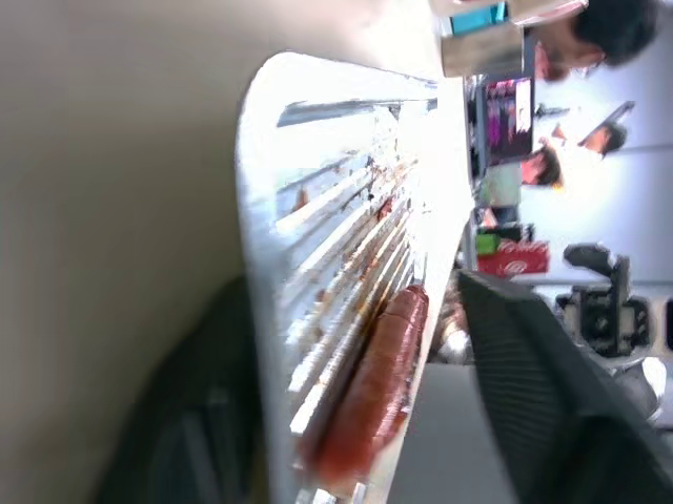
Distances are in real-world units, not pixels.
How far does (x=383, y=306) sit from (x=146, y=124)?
0.110 meters

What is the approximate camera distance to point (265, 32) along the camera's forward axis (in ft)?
0.312

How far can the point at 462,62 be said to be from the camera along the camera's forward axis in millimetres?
397

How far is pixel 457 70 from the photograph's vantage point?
1.329 feet

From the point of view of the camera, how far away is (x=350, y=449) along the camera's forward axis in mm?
93

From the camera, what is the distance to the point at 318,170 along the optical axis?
0.349 ft

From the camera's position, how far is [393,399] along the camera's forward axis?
0.356 ft

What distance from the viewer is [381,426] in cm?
9.8

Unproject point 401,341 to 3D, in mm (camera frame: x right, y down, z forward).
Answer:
(20, 28, 130)

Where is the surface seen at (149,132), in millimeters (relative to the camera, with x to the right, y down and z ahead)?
(-34, -22, 75)

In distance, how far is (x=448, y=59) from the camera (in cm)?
39.5

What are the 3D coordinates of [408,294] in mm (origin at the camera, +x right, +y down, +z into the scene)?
(27, 16, 158)

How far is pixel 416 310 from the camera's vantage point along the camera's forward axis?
0.494 feet
